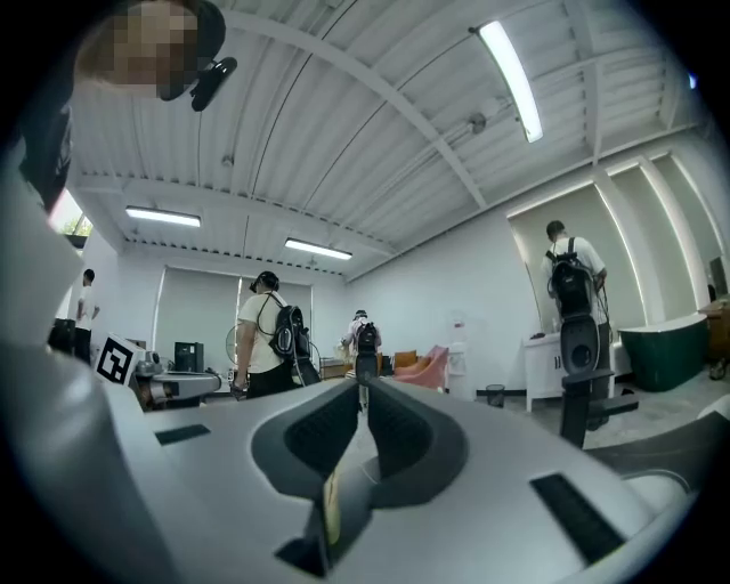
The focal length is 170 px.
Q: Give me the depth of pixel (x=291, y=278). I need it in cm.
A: 387.8 centimeters from the camera.
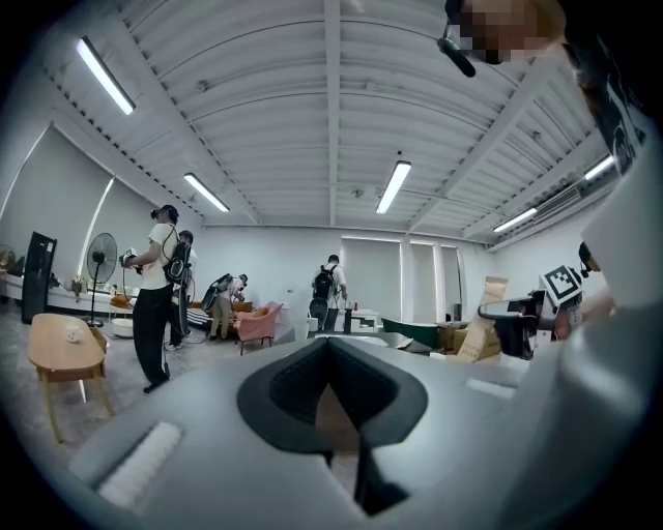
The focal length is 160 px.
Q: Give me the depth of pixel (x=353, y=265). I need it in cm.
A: 370.7 centimeters from the camera.
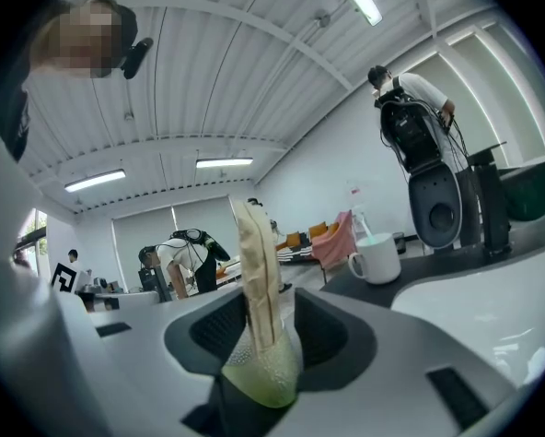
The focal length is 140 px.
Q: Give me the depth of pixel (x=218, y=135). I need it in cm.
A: 217.9 centimeters from the camera.
